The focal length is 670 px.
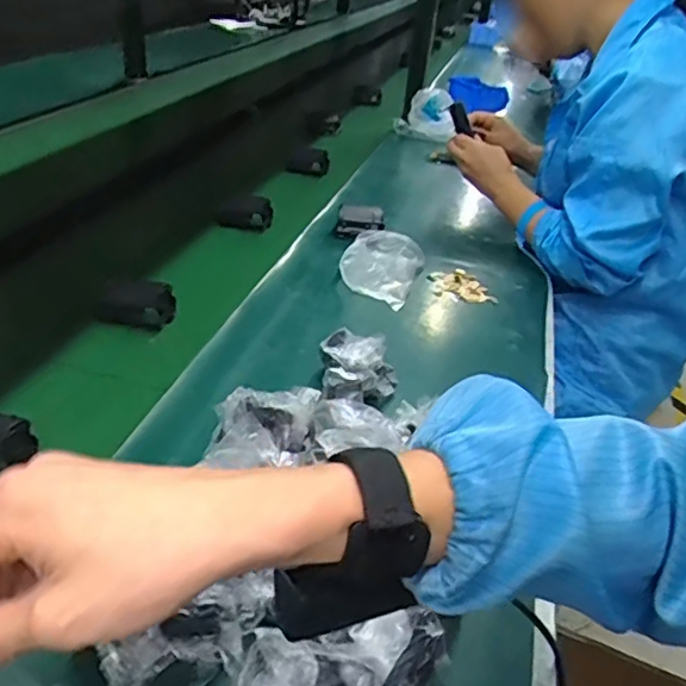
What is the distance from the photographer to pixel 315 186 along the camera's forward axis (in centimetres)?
120.5

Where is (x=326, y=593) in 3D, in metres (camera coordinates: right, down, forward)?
(-0.007, 0.112, 0.298)

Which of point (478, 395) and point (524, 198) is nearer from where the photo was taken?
point (478, 395)

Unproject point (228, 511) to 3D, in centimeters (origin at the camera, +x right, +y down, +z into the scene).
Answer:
(-4.4, 6.4, 25.4)

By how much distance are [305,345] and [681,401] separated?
159.3cm

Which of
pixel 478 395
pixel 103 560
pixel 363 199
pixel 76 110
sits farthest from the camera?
pixel 76 110

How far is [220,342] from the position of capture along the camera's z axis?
69.6 centimetres

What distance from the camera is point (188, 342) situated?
2.315 feet

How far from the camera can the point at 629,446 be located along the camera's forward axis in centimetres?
30.0

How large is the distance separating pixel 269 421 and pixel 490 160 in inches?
28.00

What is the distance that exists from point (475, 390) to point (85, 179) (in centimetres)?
140.8

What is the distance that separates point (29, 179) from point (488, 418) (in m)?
1.424

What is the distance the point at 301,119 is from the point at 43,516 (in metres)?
1.524

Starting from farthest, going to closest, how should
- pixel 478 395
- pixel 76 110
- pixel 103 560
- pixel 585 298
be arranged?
pixel 76 110
pixel 585 298
pixel 478 395
pixel 103 560

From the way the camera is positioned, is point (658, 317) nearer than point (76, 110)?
Yes

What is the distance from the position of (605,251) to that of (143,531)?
774 millimetres

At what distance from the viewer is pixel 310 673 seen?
36.4 centimetres

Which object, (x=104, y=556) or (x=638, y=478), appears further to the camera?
(x=638, y=478)

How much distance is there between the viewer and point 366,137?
1481mm

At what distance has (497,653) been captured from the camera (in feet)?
1.438

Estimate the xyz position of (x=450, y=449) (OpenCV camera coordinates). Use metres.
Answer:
(0.048, 0.047, 0.294)

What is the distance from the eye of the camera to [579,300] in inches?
38.50

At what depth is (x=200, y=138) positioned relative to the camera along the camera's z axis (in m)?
1.602
